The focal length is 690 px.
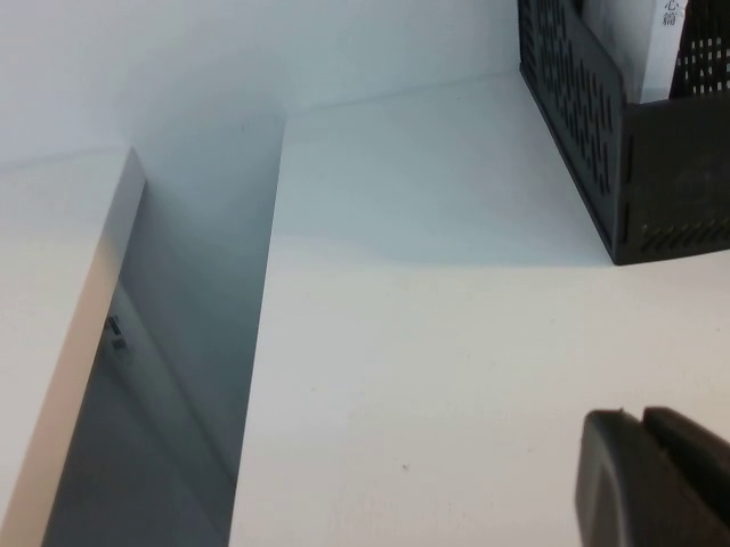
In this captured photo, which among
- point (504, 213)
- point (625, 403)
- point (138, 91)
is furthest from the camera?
point (138, 91)

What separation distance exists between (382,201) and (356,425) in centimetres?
20.1

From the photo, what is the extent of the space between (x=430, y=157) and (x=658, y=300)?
217 mm

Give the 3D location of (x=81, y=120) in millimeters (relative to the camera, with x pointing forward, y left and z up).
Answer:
(643, 258, 151)

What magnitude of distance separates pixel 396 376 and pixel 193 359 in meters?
0.551

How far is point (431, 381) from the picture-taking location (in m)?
0.348

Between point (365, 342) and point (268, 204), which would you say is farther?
point (268, 204)

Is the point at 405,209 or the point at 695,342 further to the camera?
the point at 405,209

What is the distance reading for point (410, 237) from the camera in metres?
0.448

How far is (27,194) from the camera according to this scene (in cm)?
62.5

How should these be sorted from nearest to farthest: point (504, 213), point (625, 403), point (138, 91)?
point (625, 403)
point (504, 213)
point (138, 91)

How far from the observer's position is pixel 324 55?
598 millimetres

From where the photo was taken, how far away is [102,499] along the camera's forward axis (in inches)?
37.92

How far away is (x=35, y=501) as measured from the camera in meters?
0.372

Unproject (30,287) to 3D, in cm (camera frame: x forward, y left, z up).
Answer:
(50.9, 24.2, -0.4)

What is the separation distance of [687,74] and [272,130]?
0.352 metres

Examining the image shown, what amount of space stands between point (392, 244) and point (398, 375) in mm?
117

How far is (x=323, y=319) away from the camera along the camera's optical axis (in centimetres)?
40.1

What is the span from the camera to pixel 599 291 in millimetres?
375

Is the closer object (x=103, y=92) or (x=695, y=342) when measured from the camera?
(x=695, y=342)

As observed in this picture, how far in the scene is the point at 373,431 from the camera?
0.330 metres

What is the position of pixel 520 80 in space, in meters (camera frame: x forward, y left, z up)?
(0.587, -0.135, 0.172)

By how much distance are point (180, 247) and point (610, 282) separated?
0.491 metres
